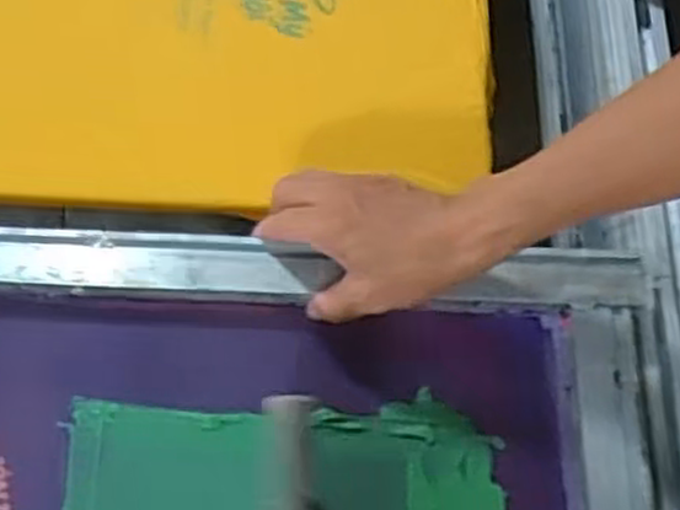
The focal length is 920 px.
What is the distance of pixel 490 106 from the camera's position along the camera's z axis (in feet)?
2.33

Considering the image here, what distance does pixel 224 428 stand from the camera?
0.58 metres

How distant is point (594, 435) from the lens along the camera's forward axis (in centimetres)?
58.6

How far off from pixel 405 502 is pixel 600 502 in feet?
0.38

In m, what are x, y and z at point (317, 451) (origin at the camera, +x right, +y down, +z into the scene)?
(-0.014, 0.120, 0.576)

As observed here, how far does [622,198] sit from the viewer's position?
504 mm

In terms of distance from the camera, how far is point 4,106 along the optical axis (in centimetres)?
65.6

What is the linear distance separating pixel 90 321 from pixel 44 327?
3.0 centimetres

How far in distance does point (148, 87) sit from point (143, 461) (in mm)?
274

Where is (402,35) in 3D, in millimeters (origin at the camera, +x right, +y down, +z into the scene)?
(49, -173, 722)

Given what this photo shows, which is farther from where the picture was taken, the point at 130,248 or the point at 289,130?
the point at 289,130

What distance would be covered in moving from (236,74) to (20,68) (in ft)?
0.53

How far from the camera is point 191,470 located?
0.57 meters

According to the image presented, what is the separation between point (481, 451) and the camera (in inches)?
23.56

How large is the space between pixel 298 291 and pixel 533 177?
0.17 metres

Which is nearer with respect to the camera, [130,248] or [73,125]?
[130,248]

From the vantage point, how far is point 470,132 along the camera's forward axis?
69.4 cm

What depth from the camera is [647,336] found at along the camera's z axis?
61.4 cm

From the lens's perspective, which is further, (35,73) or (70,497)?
(35,73)

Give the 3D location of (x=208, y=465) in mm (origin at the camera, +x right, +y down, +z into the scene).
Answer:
(-82, 130, 574)

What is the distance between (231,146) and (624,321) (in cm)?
29.3
